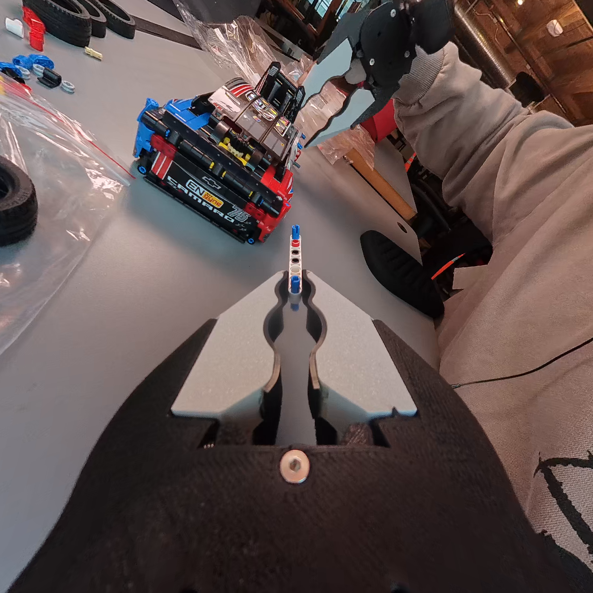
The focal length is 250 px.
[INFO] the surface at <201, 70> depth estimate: 37.9 cm.
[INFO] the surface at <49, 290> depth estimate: 11.8 cm.
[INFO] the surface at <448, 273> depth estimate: 274.8 cm.
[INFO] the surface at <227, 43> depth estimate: 43.6 cm.
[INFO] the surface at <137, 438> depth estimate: 5.8 cm.
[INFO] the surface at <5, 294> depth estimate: 10.7 cm.
